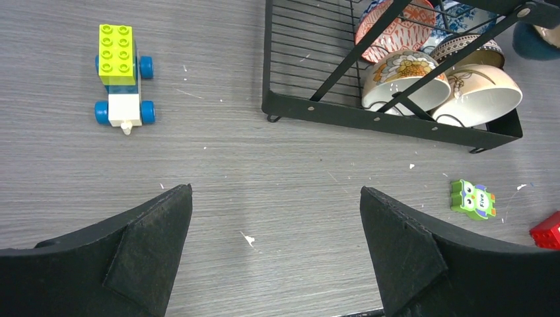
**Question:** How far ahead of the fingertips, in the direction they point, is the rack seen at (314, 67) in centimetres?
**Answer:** 31.9 cm.

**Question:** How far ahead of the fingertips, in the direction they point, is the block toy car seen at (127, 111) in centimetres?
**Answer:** 16.6 cm.

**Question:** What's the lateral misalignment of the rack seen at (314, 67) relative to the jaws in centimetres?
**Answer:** 5.6 cm right.

